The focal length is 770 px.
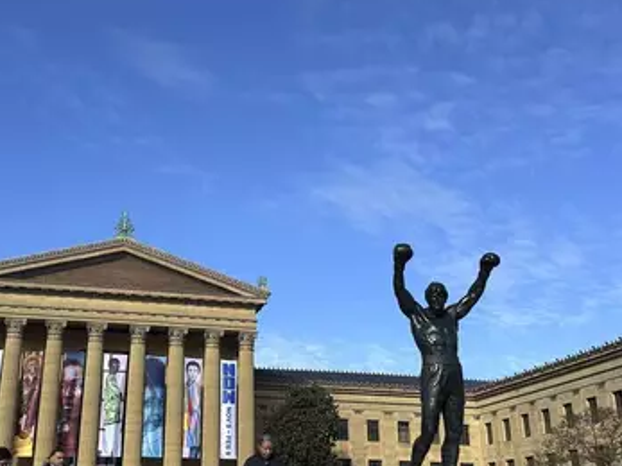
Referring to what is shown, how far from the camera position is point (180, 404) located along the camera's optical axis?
50.5 meters

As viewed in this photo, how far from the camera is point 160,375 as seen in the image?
168 feet

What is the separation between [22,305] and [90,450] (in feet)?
35.3

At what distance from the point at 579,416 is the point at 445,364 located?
41.8 metres

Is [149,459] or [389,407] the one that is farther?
[389,407]

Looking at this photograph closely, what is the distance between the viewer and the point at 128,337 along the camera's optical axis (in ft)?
177

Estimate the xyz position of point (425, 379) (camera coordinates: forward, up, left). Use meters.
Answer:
(11.61, -2.20, -1.70)

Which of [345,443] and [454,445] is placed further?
[345,443]

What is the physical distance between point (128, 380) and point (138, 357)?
1695 mm

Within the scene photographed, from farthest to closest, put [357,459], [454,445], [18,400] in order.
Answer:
[357,459]
[18,400]
[454,445]

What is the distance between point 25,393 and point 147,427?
819 cm

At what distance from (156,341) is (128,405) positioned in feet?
21.9

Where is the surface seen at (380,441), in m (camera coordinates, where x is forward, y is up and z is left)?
(64.23, -17.51, -5.78)

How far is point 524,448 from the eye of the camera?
6032cm

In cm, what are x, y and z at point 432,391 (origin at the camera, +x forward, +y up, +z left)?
(1147, -236, -179)

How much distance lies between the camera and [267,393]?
62.4 m

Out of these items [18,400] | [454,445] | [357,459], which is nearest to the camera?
[454,445]

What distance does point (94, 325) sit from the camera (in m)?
50.6

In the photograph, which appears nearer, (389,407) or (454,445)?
(454,445)

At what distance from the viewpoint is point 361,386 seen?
65.4 m

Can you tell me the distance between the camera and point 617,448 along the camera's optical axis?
4619cm

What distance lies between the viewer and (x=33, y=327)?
169 ft

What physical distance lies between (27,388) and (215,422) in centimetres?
1254
